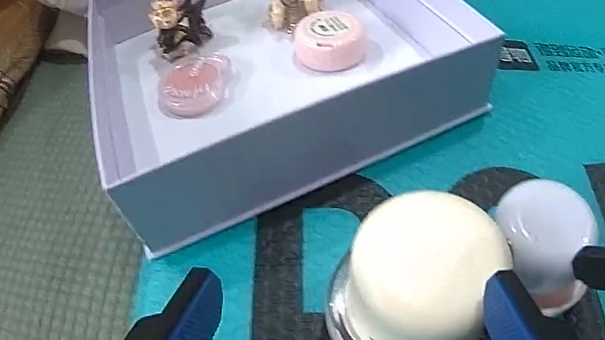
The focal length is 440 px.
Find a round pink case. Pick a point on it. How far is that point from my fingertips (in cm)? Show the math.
Where the fingertips would meet: at (353, 269), depth ≈ 13.1 cm
Round pink case: at (330, 40), depth ≈ 27.7 cm
Forward = object depth − fingertip depth = 27.7 − 13.1 = 14.6 cm
Right of the fingertips ≈ -1.5 cm
Down from the fingertips ≈ -10.9 cm
Total distance = √(forward² + right² + down²) = √(14.6² + (-1.5)² + (-10.9)²) = 18.3 cm
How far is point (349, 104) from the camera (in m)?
0.203
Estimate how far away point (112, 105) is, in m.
0.237
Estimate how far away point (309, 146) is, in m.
0.209
